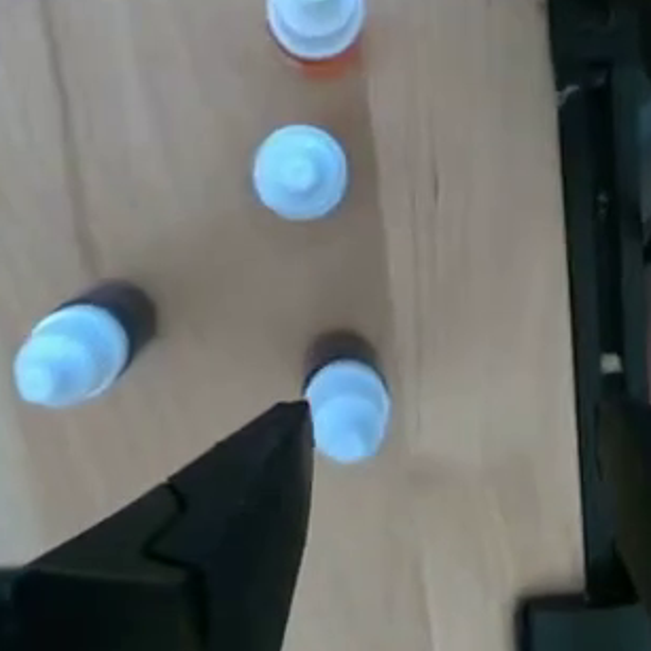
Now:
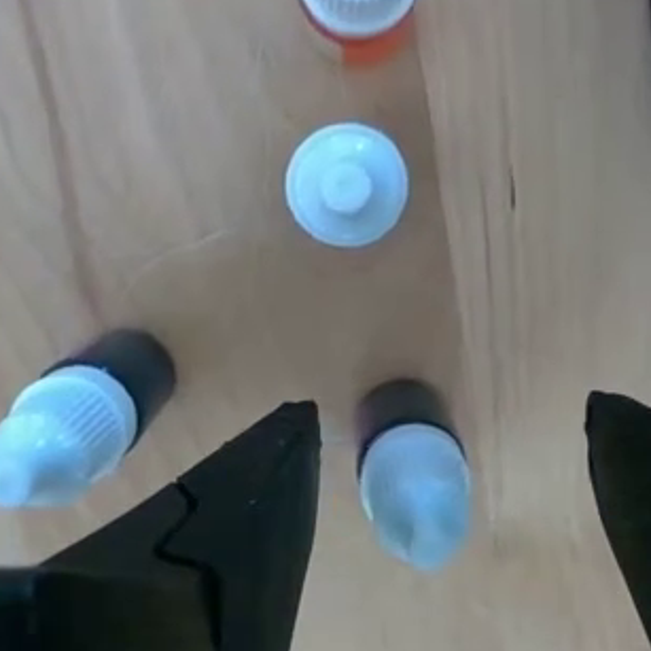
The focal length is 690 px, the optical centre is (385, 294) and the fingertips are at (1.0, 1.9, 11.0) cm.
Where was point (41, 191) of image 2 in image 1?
[50, 168]
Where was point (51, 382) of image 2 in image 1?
[63, 315]
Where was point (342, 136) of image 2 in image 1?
[297, 135]
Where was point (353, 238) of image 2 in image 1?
[303, 215]
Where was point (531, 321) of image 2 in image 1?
[448, 289]
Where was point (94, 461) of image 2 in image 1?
[98, 374]
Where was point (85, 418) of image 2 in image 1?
[92, 343]
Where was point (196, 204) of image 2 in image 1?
[179, 181]
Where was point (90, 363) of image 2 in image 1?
[92, 303]
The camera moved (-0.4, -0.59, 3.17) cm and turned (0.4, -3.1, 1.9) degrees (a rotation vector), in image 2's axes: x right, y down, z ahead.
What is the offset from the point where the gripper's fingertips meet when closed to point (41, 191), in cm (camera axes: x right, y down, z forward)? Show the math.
Match in image 1: (50, 168)
Lens distortion: small
With the camera's turn undone = (50, 168) rotated by (-0.4, 3.1, -1.9) degrees = (92, 186)
Parallax in x = 92 − 41 = 51 px
Pixels from centre = 92 − 385 = -293 px
Depth = (focal length × move right − pixels from centre × move ahead) / parallax = (690 × (-0.4) − (-293) × 3.17) / 51 = (-276 − (-928.81)) / 51 = 652.81 / 51 = 12.8 cm
Right of the camera = (x − centre x) × depth / focal length = (41 − 385) × 12.8 / 690 = -6.4 cm
Down from the camera = (y − centre y) × depth / focal length = (191 − 294) × 12.8 / 690 = -1.9 cm
Offset = (right, down, depth) − fingertips = (-6.4, -1.9, 12.8) − (1.0, 1.9, 11.0) = (-7.4, -3.8, 1.8) cm
If I closed now, would that point be between the fingertips? no
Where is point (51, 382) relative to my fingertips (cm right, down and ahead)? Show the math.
Match in image 1: (63, 315)
Lens distortion: small
With the camera's turn undone = (63, 315) rotated by (-0.4, 3.1, -1.9) degrees = (108, 329)
Parallax in x = 108 − 51 = 57 px
Pixels from centre = 108 − 385 = -277 px
Depth = (focal length × move right − pixels from centre × move ahead) / parallax = (690 × (-0.4) − (-277) × 3.17) / 57 = (-276 − (-878.09)) / 57 = 602.09 / 57 = 10.6 cm
Right of the camera = (x − centre x) × depth / focal length = (51 − 385) × 10.6 / 690 = -5.1 cm
Down from the camera = (y − centre y) × depth / focal length = (382 − 294) × 10.6 / 690 = 1.4 cm
Offset = (right, down, depth) − fingertips = (-5.1, 1.4, 10.6) − (1.0, 1.9, 11.0) = (-6.1, -0.5, -0.4) cm
If I closed now, would that point be between the fingertips? no
